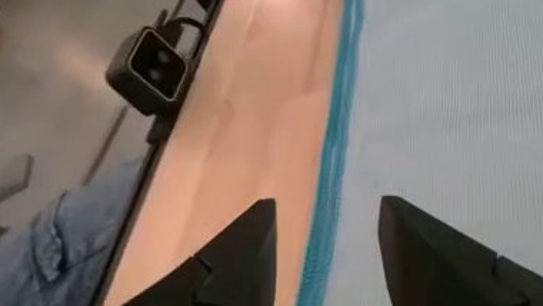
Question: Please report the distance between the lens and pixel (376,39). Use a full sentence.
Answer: The depth of pixel (376,39) is 260 mm.

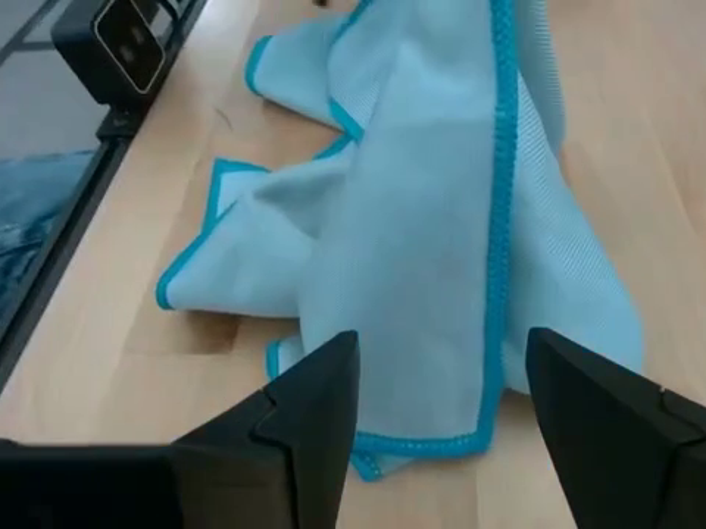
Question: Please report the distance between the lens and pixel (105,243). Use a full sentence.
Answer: The depth of pixel (105,243) is 236 mm.

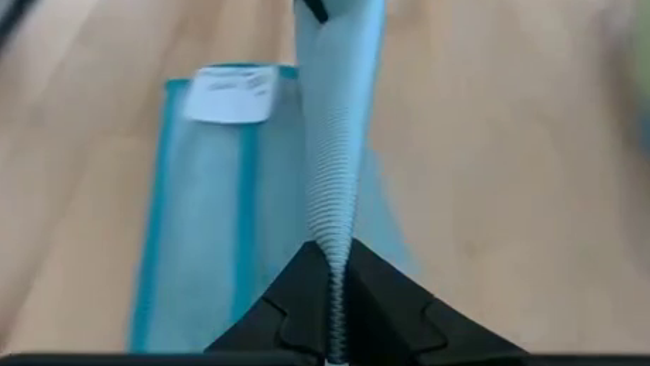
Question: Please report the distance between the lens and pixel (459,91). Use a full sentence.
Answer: The depth of pixel (459,91) is 276 mm.

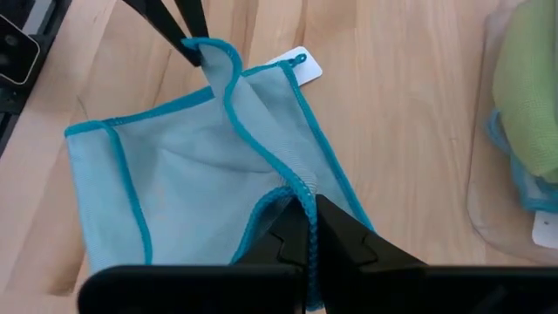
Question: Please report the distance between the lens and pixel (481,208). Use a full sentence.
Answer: The depth of pixel (481,208) is 203 mm.

